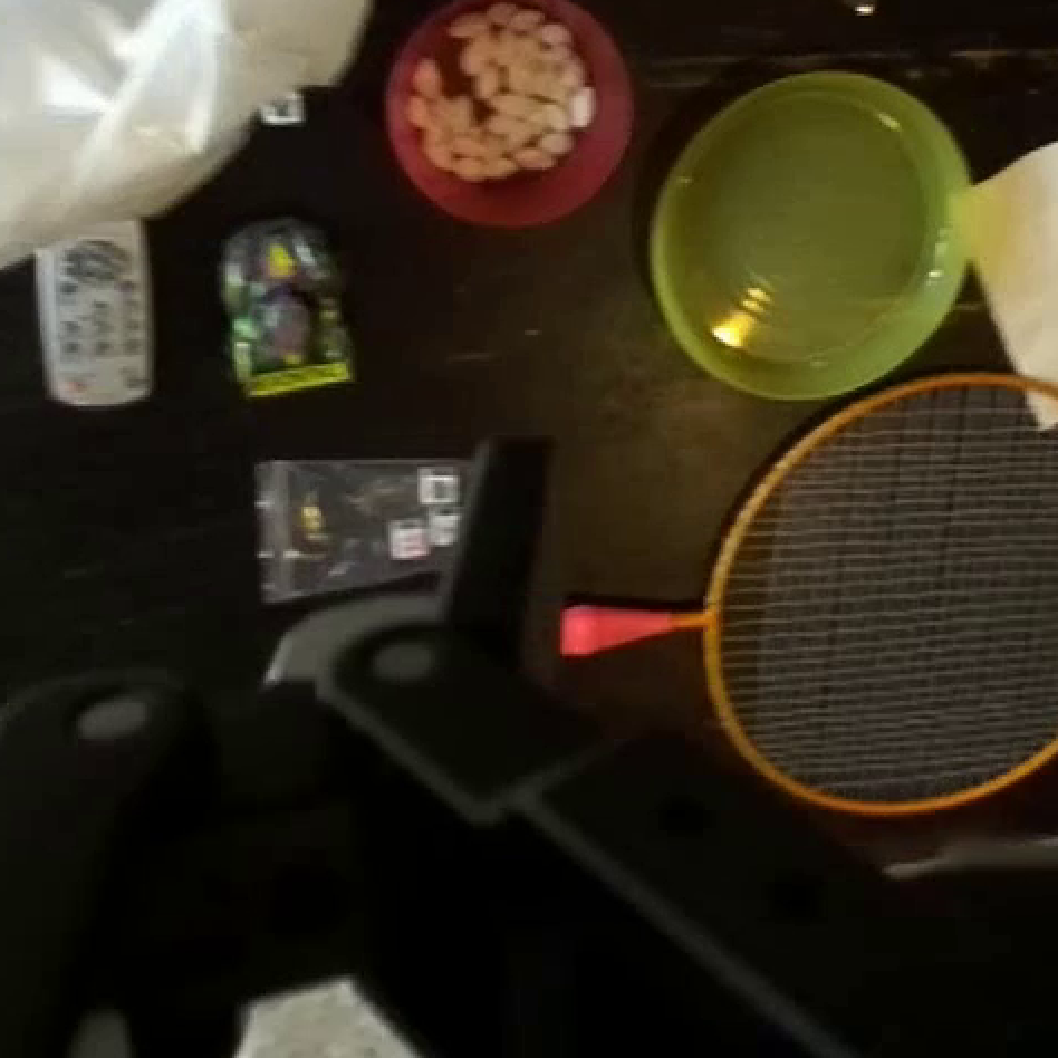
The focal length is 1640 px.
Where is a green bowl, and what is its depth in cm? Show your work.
Location: (800, 239)
Edge pixels: (809, 74), (809, 398)
Size in the image = 398 - 74 = 324 px
Physical size ≈ 18.9 cm
Depth = focal length * physical size / size in the image = 1640 * 18.9 / 324 = 95.7 cm
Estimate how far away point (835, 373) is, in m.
0.95
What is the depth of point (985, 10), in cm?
90.7
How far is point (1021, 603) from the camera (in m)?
1.04
